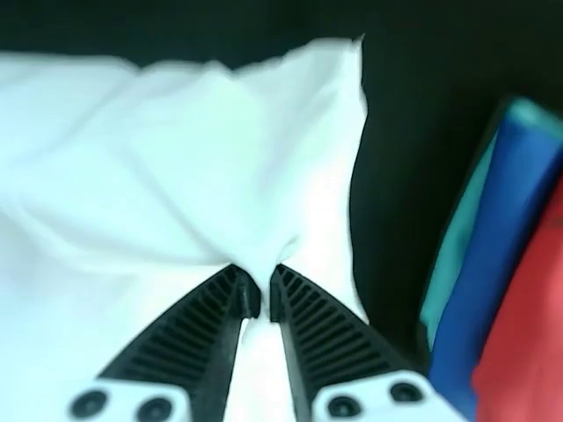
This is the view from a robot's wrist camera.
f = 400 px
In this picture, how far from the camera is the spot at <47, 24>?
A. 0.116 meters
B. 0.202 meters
B
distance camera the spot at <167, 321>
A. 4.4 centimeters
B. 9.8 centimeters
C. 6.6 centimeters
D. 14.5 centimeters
B
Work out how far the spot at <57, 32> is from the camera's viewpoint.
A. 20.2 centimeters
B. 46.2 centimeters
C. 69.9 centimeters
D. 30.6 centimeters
A
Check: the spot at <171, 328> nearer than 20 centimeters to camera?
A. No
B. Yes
B
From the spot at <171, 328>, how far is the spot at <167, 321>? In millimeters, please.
3 millimeters
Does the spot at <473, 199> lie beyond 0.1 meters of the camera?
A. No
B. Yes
B
